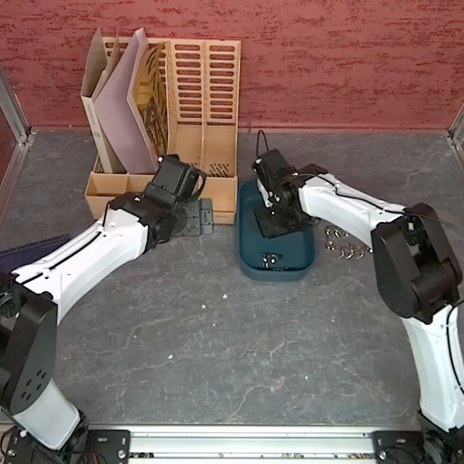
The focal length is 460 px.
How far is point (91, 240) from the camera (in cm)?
55.5
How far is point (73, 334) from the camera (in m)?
0.886
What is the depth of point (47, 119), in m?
1.253
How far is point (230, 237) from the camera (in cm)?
102.2
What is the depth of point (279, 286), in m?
0.953
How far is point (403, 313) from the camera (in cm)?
59.5
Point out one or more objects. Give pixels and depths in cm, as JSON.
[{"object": "patterned gold black booklet", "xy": [152, 93], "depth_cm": 103.3}, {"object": "aluminium front rail", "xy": [160, 454], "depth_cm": 77.7}, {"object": "pile of silver wing nuts", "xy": [266, 259], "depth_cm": 97.9}, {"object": "brown cardboard folder", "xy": [99, 60], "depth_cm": 98.5}, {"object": "pink paper folder", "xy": [130, 140], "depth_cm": 102.4}, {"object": "beige plastic file organizer", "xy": [186, 94], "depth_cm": 117.8}]
